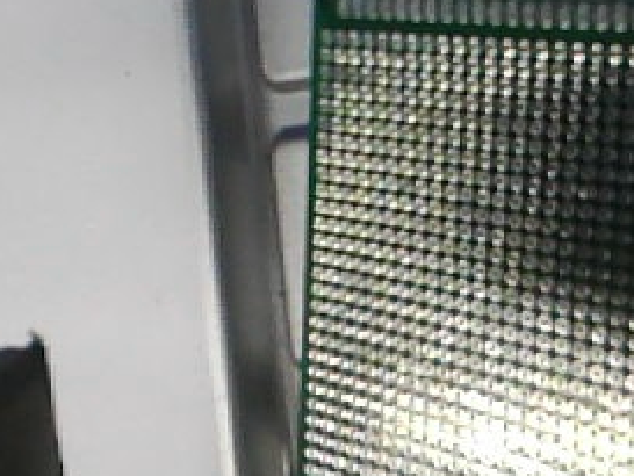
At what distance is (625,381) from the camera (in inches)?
5.84

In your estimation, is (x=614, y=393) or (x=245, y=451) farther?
(x=245, y=451)

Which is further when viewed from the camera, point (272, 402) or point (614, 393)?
point (272, 402)

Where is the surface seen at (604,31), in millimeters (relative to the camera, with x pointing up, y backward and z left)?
(26, -142, -37)

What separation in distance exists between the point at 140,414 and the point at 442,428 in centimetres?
6.7

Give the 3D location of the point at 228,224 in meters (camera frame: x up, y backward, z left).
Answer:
(0.002, -0.183, 0.014)

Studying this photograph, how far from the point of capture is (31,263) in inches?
8.90

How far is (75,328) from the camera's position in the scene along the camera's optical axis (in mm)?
220

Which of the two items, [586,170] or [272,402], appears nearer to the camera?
[586,170]

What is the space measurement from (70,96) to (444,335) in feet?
0.294

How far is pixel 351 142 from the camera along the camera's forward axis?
169 millimetres

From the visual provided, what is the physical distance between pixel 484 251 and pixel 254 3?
55 mm

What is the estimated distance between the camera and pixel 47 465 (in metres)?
0.117

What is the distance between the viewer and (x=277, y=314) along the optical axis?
185mm

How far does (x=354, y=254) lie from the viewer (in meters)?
0.172

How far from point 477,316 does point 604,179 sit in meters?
0.028

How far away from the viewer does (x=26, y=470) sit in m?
0.110

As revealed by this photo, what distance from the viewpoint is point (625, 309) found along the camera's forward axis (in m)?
0.146

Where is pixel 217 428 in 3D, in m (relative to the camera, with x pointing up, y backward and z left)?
(-0.032, -0.200, 0.017)

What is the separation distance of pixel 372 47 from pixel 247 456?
6.7cm

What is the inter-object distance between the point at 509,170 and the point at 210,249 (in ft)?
0.171
